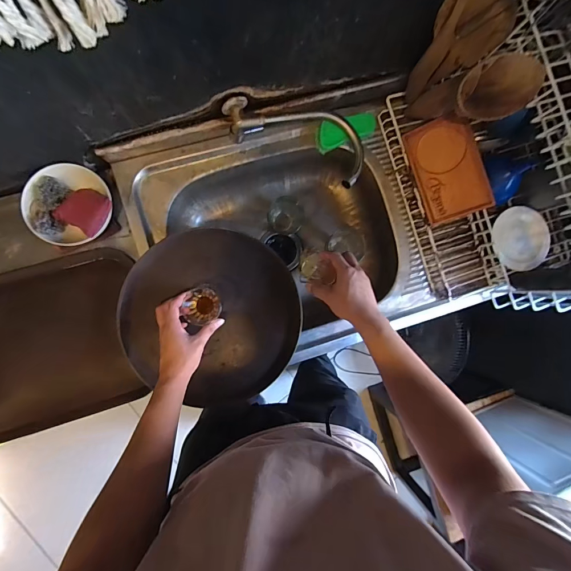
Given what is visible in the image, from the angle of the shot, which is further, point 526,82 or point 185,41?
point 526,82

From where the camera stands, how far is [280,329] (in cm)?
66.1

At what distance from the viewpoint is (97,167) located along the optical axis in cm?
66.2

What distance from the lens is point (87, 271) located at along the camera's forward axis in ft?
2.284

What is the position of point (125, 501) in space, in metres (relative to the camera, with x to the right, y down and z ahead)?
(-0.189, 0.256, 0.396)

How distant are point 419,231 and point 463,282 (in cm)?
14.9

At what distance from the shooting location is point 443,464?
377 mm

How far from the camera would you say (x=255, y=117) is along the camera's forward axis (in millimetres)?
591

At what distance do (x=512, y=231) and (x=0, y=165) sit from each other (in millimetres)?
972

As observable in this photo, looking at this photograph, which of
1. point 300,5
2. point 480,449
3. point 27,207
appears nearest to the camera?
point 480,449

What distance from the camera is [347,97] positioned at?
0.677m

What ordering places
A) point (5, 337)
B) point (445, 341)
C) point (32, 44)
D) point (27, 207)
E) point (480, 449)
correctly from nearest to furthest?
point (32, 44)
point (480, 449)
point (27, 207)
point (5, 337)
point (445, 341)

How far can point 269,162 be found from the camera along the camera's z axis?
0.789 meters

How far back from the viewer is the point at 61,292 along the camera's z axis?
2.281 ft

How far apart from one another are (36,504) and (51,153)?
131.7 cm

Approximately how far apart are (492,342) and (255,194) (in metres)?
0.853

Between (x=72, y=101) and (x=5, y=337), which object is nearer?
(x=72, y=101)

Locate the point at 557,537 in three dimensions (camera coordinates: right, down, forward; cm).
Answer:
(20.3, 18.9, 25.1)

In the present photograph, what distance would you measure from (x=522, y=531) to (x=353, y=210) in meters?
0.672

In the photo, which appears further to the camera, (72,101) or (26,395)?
(26,395)

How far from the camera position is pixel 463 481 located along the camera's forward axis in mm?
350

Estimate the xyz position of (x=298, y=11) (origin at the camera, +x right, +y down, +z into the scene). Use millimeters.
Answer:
(18, -361, 441)

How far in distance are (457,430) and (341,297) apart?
25.9 cm
